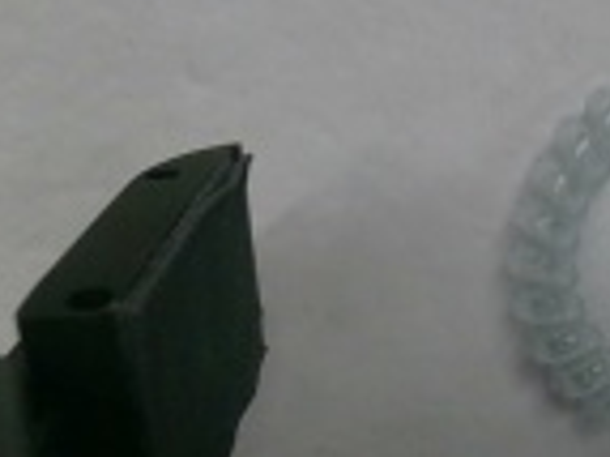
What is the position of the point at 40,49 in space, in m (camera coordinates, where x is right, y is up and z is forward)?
(-0.033, 0.023, 0.127)

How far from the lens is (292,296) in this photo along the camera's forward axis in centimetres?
12.3

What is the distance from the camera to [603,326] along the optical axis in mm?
117

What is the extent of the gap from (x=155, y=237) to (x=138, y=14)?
4.8 cm

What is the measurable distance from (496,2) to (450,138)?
0.019 meters

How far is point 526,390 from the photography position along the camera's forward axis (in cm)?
11.8

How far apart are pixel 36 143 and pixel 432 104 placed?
52mm

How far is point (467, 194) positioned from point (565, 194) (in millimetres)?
13

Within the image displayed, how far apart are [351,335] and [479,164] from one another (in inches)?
1.10

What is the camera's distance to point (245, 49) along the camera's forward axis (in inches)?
4.88

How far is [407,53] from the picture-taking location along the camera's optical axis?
121mm

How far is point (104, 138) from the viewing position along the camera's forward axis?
0.414 ft

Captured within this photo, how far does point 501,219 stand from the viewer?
11.9 centimetres

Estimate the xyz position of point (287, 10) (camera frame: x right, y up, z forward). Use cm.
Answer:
(-0.2, 2.8, 12.3)

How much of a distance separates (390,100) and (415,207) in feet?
0.047

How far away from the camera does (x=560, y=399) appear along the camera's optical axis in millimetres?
118

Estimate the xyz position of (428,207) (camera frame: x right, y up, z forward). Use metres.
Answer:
(0.016, 0.003, 0.121)

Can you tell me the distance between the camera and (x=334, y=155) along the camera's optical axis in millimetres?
122
